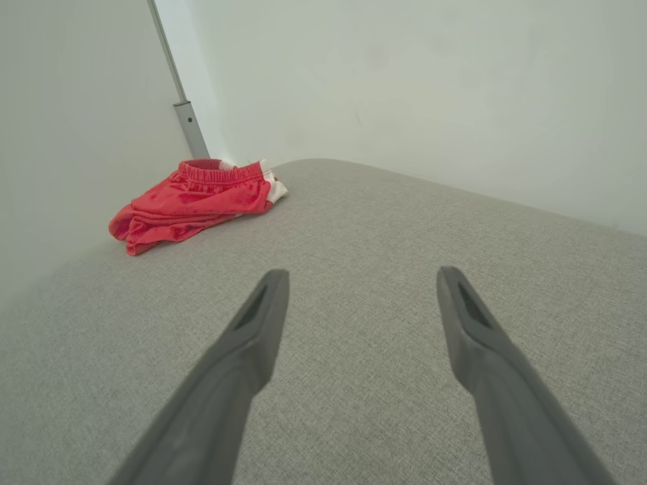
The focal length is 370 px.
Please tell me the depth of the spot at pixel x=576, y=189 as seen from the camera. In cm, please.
46.3 cm
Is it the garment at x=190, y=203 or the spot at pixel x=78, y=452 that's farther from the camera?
The garment at x=190, y=203
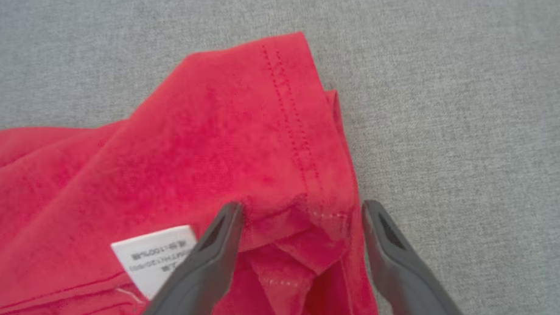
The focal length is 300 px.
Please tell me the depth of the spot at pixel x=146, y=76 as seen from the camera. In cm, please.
16.6 cm
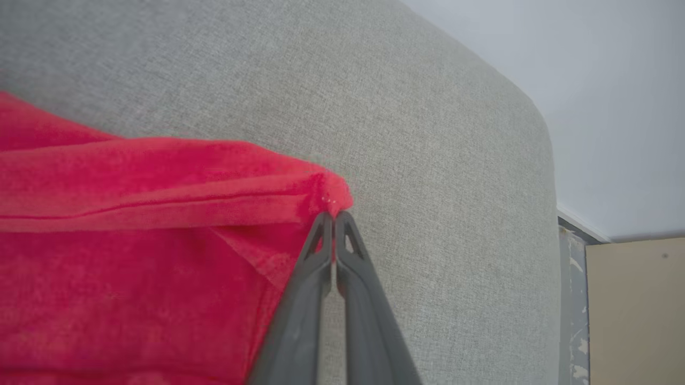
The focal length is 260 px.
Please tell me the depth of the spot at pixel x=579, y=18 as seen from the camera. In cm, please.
34.1 cm
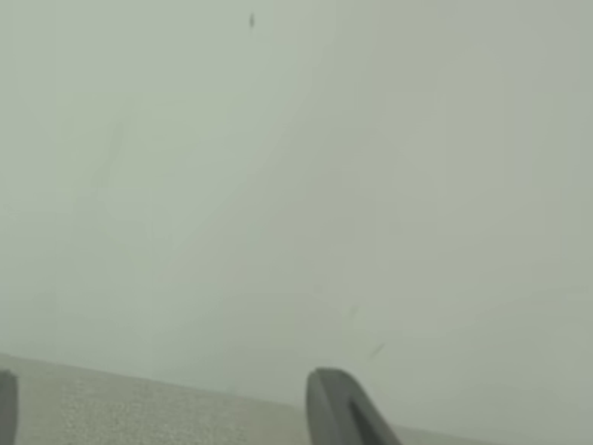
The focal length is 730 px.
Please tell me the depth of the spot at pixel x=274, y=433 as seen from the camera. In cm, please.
43.3 cm
